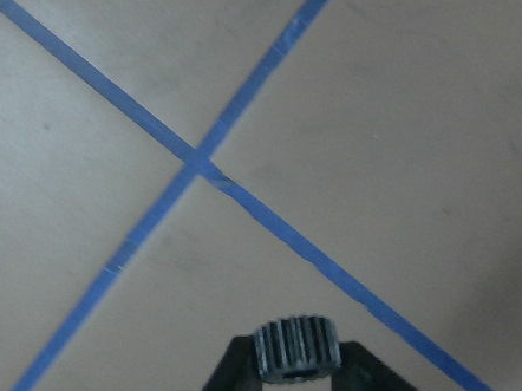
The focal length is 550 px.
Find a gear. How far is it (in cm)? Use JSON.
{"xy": [297, 350], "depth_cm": 13.6}
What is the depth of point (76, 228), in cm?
33.0
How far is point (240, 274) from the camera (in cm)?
32.0
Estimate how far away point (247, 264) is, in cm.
31.8
